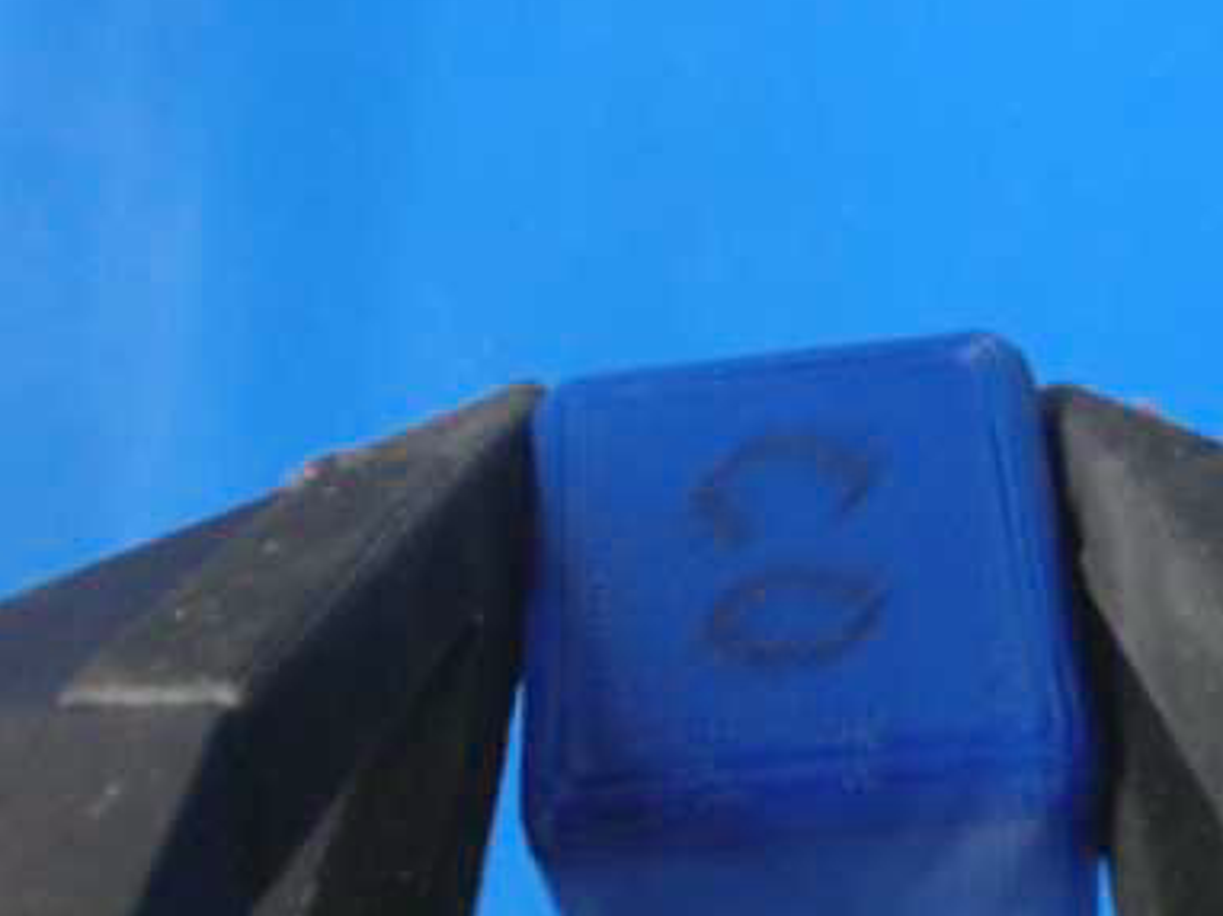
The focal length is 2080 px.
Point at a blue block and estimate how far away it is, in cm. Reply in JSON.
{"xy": [811, 827], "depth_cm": 12.4}
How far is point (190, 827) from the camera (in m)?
0.087
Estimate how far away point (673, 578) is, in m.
0.133
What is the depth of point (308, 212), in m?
0.347
